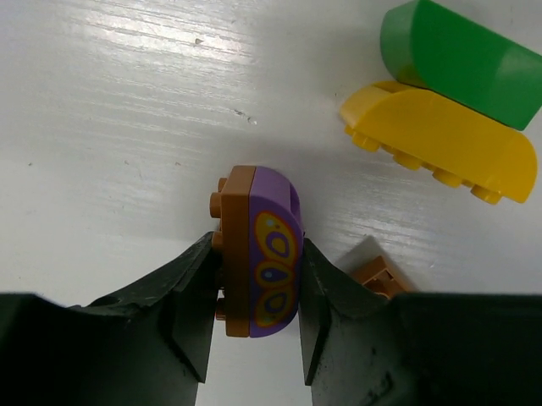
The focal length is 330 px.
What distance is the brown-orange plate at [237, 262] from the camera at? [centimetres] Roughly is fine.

12 cm.

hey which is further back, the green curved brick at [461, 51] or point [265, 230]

Point [265, 230].

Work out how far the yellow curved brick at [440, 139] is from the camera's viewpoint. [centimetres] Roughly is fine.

10 cm.

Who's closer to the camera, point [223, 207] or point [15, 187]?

Point [223, 207].

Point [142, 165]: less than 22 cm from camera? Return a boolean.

True

